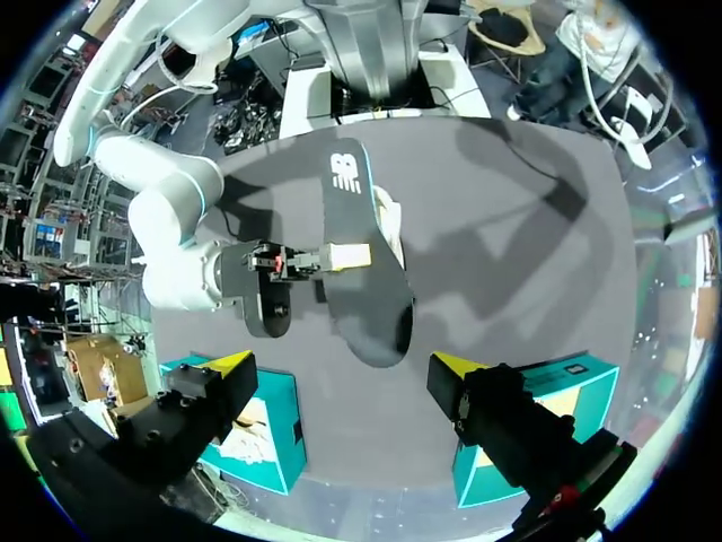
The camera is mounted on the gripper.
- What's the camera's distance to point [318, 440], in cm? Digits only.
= 49.3
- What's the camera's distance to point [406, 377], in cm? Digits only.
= 46.5
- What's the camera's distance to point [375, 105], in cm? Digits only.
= 78.4
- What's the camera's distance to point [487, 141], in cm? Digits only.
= 45.0
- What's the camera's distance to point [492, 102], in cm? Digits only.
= 114.8
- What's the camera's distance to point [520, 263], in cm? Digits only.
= 42.6
